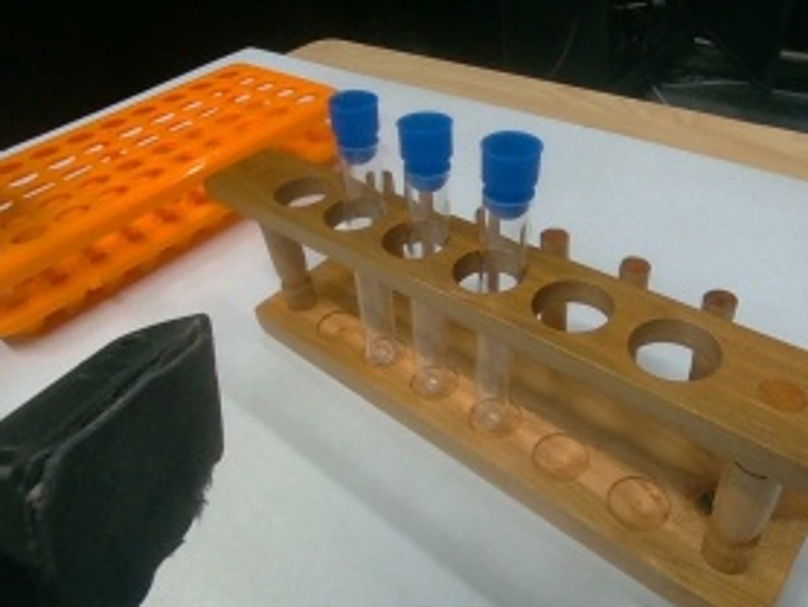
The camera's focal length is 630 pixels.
The segment joining the blue cap at (425, 126) and the blue-capped tube at (510, 149) has a length of 2.7 cm.
Of the wooden six-hole tube stand and the orange rack, the lower depth value goes to the wooden six-hole tube stand.
The true width of the blue cap at (425, 126) is 1.4 cm.
The distance from the camera to the blue cap at (425, 126) is 18.0 cm.
A straight line from the wooden six-hole tube stand at (672, 469) to the orange rack at (91, 204) would be 30.9 cm long.
